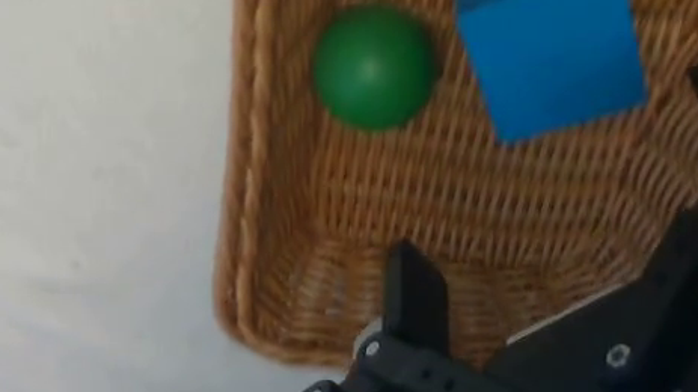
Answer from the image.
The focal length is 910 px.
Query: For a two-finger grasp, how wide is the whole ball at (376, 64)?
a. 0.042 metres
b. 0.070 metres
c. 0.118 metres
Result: a
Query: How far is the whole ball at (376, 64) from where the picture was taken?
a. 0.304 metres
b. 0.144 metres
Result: a
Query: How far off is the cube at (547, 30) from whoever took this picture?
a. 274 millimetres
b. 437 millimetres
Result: a
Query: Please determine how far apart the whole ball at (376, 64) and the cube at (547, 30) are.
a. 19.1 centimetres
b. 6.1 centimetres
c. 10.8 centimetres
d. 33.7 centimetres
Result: b
